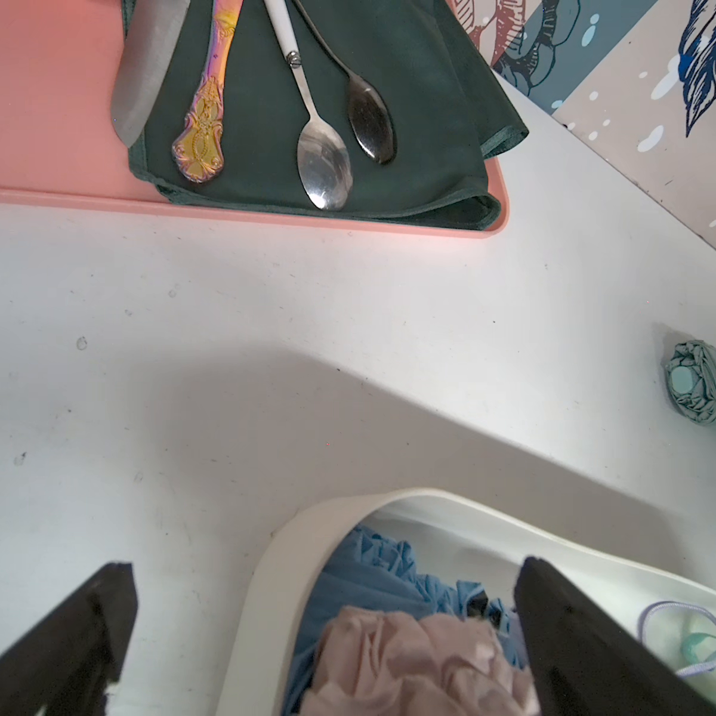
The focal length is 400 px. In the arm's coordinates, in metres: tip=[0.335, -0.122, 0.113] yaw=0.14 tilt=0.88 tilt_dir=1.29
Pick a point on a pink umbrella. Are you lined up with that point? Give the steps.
Pink umbrella: pixel (413, 663)
Going straight down, the gripper lands at: (229, 534)
Error right in the picture ≈ 0.025 m
Error up in the picture ≈ -0.020 m
Picture right, in the arm's axes = (cos(yaw), sin(yaw)) = (cos(0.14), sin(0.14)) = (0.990, 0.140)
Picture up, in the arm's axes = (-sin(yaw), cos(yaw)) = (-0.140, 0.990)
Move = error right × picture right + error up × picture up = 0.025 × (0.990, 0.140) + (-0.020) × (-0.140, 0.990) = (0.028, -0.016) m
New position = tip + move = (0.335, -0.122) + (0.028, -0.016) = (0.363, -0.138) m
Length of the move = √(0.028² + (-0.016)²) = 0.032 m
Lined up (within 0.02 m)? 0.032 ≥ 0.02, so no
